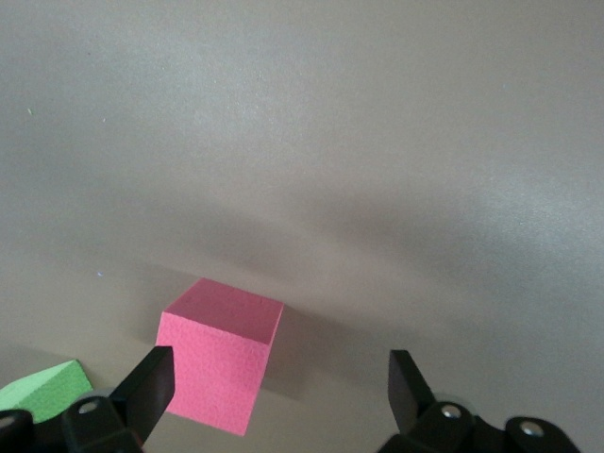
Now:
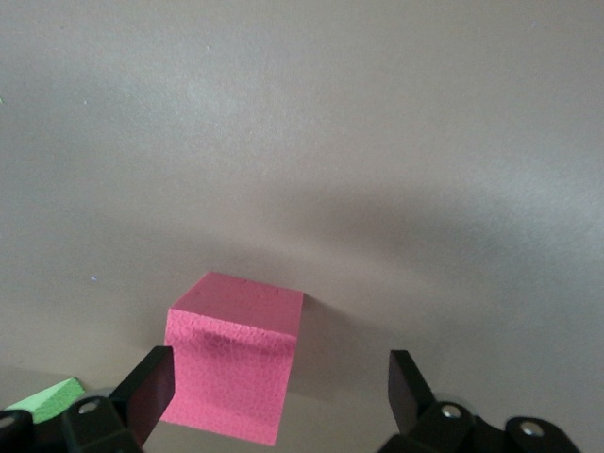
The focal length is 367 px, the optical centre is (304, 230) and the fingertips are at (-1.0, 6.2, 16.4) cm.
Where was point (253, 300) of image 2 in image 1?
[237, 308]
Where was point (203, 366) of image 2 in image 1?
[187, 363]
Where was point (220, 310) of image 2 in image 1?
[206, 315]
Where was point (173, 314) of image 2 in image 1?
[165, 317]
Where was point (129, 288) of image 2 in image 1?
[130, 285]
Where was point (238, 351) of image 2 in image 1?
[219, 353]
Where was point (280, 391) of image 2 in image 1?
[252, 390]
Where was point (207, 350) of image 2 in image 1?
[192, 350]
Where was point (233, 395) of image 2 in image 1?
[211, 390]
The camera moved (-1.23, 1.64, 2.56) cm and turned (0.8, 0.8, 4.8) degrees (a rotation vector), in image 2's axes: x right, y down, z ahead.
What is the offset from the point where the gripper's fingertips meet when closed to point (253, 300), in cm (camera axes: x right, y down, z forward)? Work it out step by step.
Match in image 1: (237, 308)
Lens distortion: small
Without the rotation = (237, 308) rotated by (-0.8, -0.8, -4.8) degrees = (238, 319)
Disparity in y = 319 - 300 = 19 px
Pixels from centre = 319 - 230 = 89 px
Depth = (focal length × move down - pixels from centre × move ahead) / disparity = (367 × 1.64 - 89 × 2.56) / 19 = (601.88 - 227.84) / 19 = 374.04 / 19 = 19.7 cm
Right of the camera = (x - centre x) × depth / focal length = (253 - 304) × 19.7 / 367 = -2.7 cm
Down from the camera = (y - centre y) × depth / focal length = (300 - 230) × 19.7 / 367 = 3.8 cm
From the fingertips = (right, down, depth) - fingertips = (-2.7, 3.8, 19.7) - (-1.0, 6.2, 16.4) = (-1.7, -2.4, 3.3) cm
Would closing now pinch that exact spot? no
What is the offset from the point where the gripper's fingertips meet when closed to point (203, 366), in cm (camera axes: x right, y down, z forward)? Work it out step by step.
Match in image 1: (187, 363)
Lens distortion: small
Without the rotation = (187, 363) rotated by (-0.8, -0.8, -4.8) degrees = (193, 379)
Disparity in y = 379 - 366 = 13 px
Pixels from centre = 379 - 230 = 149 px
Depth = (focal length × move down - pixels from centre × move ahead) / disparity = (367 × 1.64 - 149 × 2.56) / 13 = (601.88 - 381.44) / 13 = 220.44 / 13 = 17.0 cm
Right of the camera = (x - centre x) × depth / focal length = (203 - 304) × 17.0 / 367 = -4.7 cm
Down from the camera = (y - centre y) × depth / focal length = (366 - 230) × 17.0 / 367 = 6.3 cm
From the fingertips = (right, down, depth) - fingertips = (-4.7, 6.3, 17.0) - (-1.0, 6.2, 16.4) = (-3.7, 0.1, 0.6) cm
Would closing now pinch that exact spot? maybe
